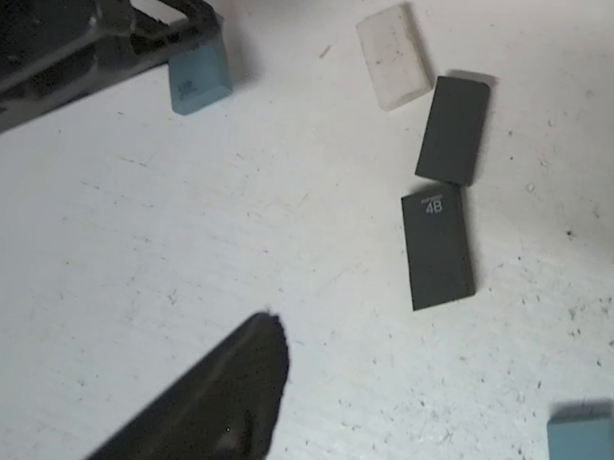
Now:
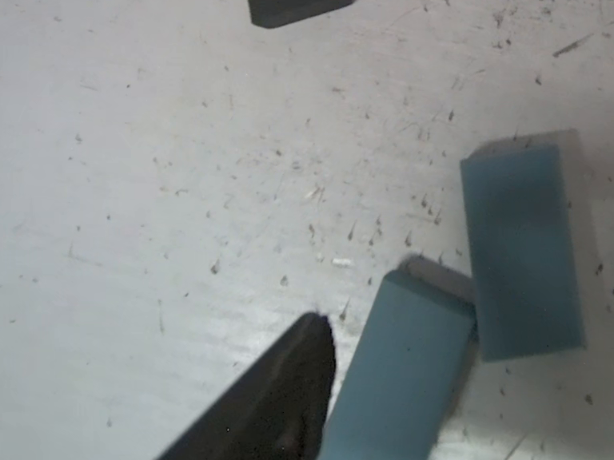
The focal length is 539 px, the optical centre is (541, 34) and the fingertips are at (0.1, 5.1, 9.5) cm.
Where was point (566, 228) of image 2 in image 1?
out of view
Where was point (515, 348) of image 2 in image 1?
out of view
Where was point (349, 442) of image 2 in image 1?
out of view
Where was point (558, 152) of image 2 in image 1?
[613, 419]
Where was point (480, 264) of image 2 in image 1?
out of view
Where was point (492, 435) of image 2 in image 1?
out of view
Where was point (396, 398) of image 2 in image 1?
out of view
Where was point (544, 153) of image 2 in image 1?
[603, 419]
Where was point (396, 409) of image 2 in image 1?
out of view
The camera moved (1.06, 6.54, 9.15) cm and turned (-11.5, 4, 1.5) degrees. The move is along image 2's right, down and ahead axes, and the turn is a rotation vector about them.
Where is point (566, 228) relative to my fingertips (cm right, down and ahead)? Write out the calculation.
Match in image 1: out of view, so can't triangulate
Depth ≈ 13.2 cm
Right of the camera ≈ 0.6 cm
Down from the camera ≈ 4.4 cm
Offset = (right, down, depth) − fingertips = (0.6, 4.4, 13.2) − (0.1, 5.1, 9.5) = (0.5, -0.7, 3.7) cm
Between the fingers? no
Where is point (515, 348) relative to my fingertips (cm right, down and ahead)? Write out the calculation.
Match in image 1: out of view, so can't triangulate
Depth ≈ 12.8 cm
Right of the camera ≈ -0.6 cm
Down from the camera ≈ 7.0 cm
Offset = (right, down, depth) − fingertips = (-0.6, 7.0, 12.8) − (0.1, 5.1, 9.5) = (-0.7, 1.9, 3.3) cm
Between the fingers? no
